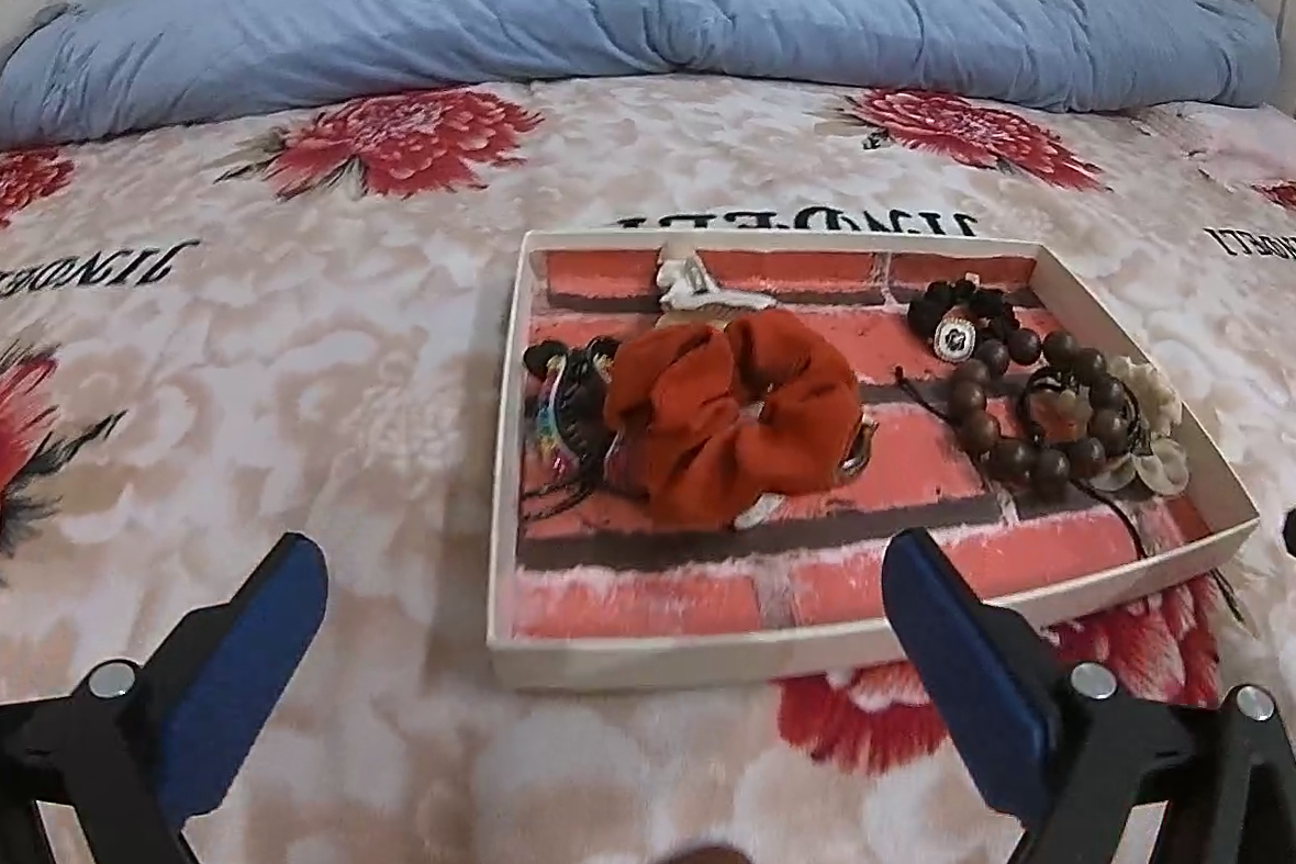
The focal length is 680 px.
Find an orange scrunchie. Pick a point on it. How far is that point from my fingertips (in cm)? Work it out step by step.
Where the fingertips would meet: pixel (598, 526), depth ≈ 13.1 cm
Orange scrunchie: pixel (683, 380), depth ≈ 21.9 cm
Forward = object depth - fingertip depth = 21.9 - 13.1 = 8.8 cm
Right of the fingertips ≈ 2.7 cm
Down from the fingertips ≈ -2.5 cm
Distance = sqrt(forward^2 + right^2 + down^2) = sqrt(8.8^2 + 2.7^2 + (-2.5)^2) = 9.5 cm
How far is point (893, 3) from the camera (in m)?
0.686
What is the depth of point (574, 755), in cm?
18.0
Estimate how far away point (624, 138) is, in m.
0.557
